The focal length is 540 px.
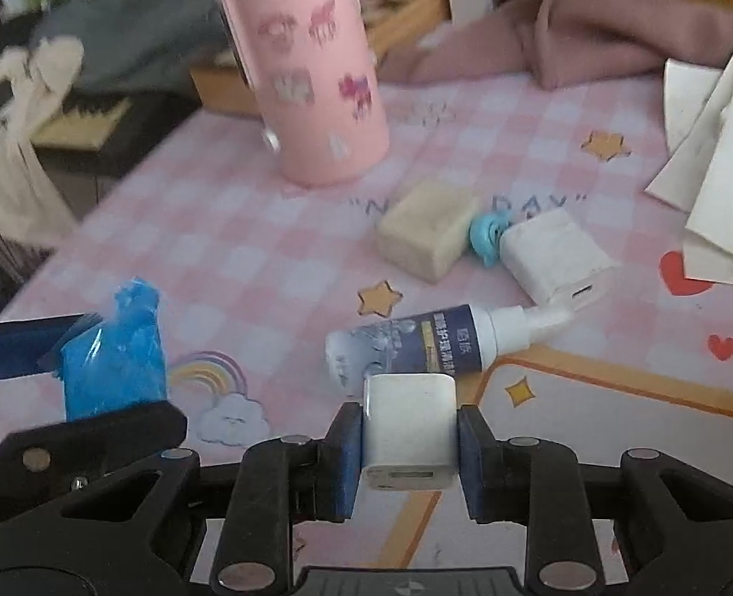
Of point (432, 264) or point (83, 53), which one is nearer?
point (432, 264)

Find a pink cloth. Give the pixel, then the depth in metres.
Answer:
(571, 35), 0.413 metres

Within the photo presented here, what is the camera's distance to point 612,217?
31.1 centimetres

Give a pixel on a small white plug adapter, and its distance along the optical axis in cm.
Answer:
[408, 441], 12.8 cm

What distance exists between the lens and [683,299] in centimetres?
26.3

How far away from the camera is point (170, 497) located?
3.02 inches

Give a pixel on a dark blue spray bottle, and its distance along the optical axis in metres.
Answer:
[425,346], 0.247 metres

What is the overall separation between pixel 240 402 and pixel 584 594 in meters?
0.25

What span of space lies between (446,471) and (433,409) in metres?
0.02

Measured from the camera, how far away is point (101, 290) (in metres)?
0.37

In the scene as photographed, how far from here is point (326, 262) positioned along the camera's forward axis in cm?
33.9

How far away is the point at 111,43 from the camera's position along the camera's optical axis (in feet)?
1.96

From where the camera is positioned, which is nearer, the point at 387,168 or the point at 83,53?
the point at 387,168

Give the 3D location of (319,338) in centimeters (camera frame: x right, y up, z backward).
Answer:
(-2.6, -2.2, -30.1)

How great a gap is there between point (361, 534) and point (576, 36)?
424 millimetres

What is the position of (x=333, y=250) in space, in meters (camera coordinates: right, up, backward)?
(-0.021, 0.030, -0.344)

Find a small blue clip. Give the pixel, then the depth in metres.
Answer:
(487, 236), 0.296 metres

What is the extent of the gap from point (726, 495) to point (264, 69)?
326 mm

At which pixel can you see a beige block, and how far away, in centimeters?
(429, 229), 29.8 centimeters

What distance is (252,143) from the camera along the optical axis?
0.45 meters

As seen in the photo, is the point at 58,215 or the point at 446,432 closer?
the point at 446,432

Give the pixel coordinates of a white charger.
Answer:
(557, 258)

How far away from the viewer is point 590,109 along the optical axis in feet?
1.26
